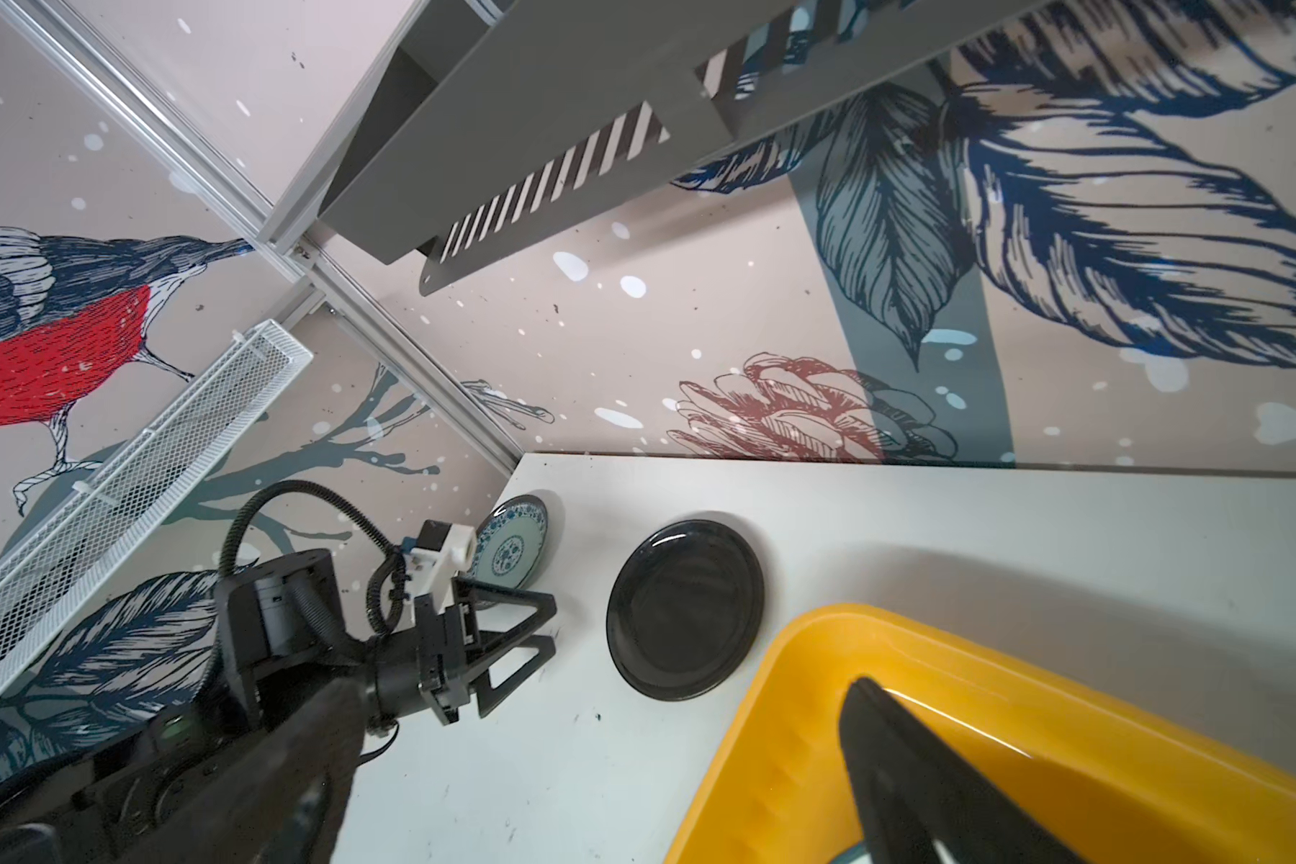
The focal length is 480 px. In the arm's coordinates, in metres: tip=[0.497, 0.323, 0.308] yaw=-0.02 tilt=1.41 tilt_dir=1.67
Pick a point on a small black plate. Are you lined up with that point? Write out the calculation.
Small black plate: at (684, 613)
Going straight down, the gripper lands: below the picture
Gap right in the picture ≈ -0.099 m
Gap up in the picture ≈ 0.198 m
Picture right, in the arm's axes = (cos(yaw), sin(yaw)) = (cos(-0.02), sin(-0.02)) = (1.000, -0.020)
Picture up, in the arm's axes = (-sin(yaw), cos(yaw)) = (0.020, 1.000)
Move = gap right · picture right + gap up · picture up = -0.099 · (1.000, -0.020) + 0.198 · (0.020, 1.000) = (-0.095, 0.200) m
Target = tip + move = (0.497, 0.323) + (-0.095, 0.200) = (0.402, 0.523) m
Length of the move = √((-0.095)² + 0.200²) = 0.221 m
Lined up (within 0.02 m)? 0.221 ≥ 0.02, so no
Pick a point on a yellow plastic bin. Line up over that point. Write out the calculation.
Yellow plastic bin: at (1140, 793)
Going straight down, the gripper lands: below the picture
Gap right in the picture ≈ 0.115 m
Gap up in the picture ≈ 0.037 m
Picture right, in the arm's axes = (cos(yaw), sin(yaw)) = (cos(-0.02), sin(-0.02)) = (1.000, -0.020)
Picture up, in the arm's axes = (-sin(yaw), cos(yaw)) = (0.020, 1.000)
Move = gap right · picture right + gap up · picture up = 0.115 · (1.000, -0.020) + 0.037 · (0.020, 1.000) = (0.116, 0.035) m
Target = tip + move = (0.497, 0.323) + (0.116, 0.035) = (0.613, 0.358) m
Length of the move = √(0.116² + 0.035²) = 0.121 m
Lined up already (within 0.02 m)? 0.121 ≥ 0.02, so no
